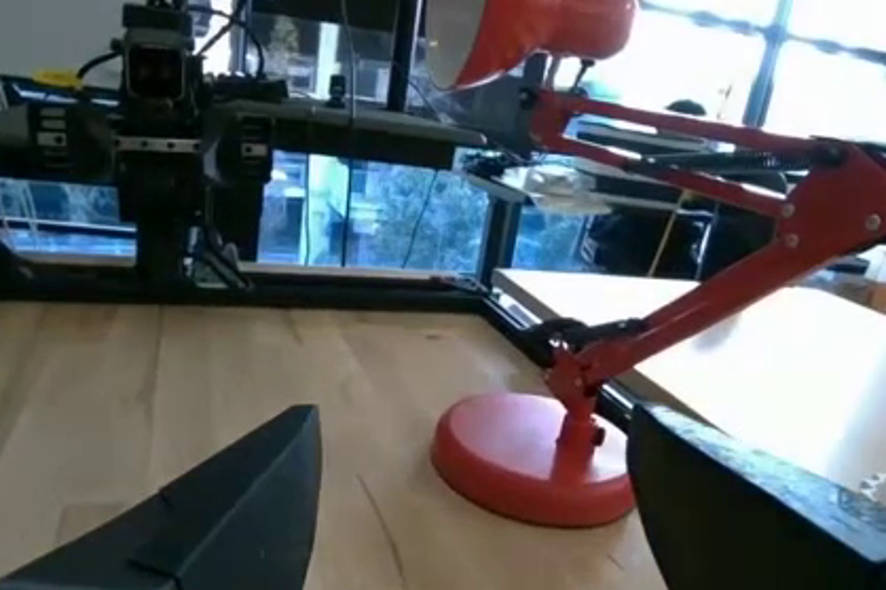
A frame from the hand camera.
### fingers -> the red lamp shade: lateral, vertical, depth?
1. 5.2 cm right / 8.7 cm down / 37.1 cm forward 2. 5.2 cm right / 8.7 cm up / 37.1 cm forward 3. 5.2 cm left / 8.7 cm down / 37.1 cm forward 4. 5.2 cm left / 8.7 cm up / 37.1 cm forward
2

